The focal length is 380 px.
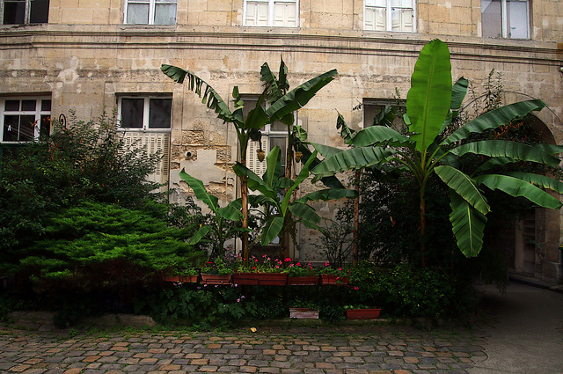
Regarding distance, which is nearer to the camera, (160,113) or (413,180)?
(413,180)

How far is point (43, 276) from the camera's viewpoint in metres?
5.76

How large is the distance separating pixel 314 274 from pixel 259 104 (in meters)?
3.10

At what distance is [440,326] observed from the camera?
6543 millimetres

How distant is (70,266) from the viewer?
231 inches

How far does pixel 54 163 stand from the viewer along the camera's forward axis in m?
6.65

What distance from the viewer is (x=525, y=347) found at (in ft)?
18.7

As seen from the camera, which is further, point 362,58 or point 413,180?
point 362,58

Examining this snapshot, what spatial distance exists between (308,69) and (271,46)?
1059 mm

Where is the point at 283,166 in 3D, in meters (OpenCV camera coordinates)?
(0.05, -0.49, 9.38)

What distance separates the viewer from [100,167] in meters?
7.30

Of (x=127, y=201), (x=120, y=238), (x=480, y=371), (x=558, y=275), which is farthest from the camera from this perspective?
(x=558, y=275)

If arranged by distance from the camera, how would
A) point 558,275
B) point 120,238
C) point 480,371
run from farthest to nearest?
point 558,275, point 120,238, point 480,371

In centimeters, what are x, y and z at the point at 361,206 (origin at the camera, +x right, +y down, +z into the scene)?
(159, 39, 768)

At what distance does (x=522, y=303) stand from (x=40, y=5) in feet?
44.4

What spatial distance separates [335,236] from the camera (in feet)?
26.9

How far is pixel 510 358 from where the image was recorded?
5234mm

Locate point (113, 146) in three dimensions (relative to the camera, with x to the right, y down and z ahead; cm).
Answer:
(-333, -80, 761)

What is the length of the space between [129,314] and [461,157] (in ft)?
20.6

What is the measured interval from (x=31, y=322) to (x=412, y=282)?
633cm

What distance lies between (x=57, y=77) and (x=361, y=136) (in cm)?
784

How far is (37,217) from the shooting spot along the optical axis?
6.11m

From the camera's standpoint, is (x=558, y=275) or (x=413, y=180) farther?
(x=558, y=275)
